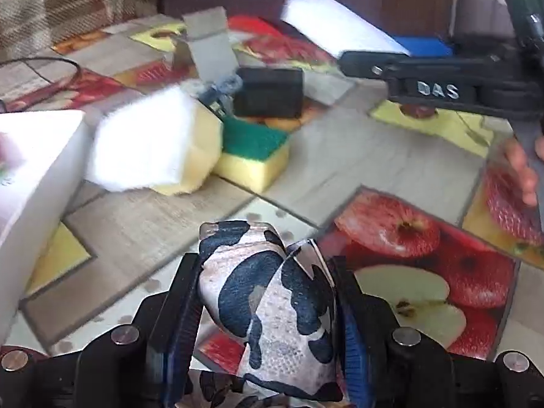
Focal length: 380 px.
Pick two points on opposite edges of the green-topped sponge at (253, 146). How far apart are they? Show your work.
Physical span ≈ 4.7 cm
Endpoints: (242, 187), (260, 124)
Span in the image = √((260 − 242)² + (187 − 124)²) = 66 px
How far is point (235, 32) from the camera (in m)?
0.56
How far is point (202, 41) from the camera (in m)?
0.40
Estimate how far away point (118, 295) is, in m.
0.18
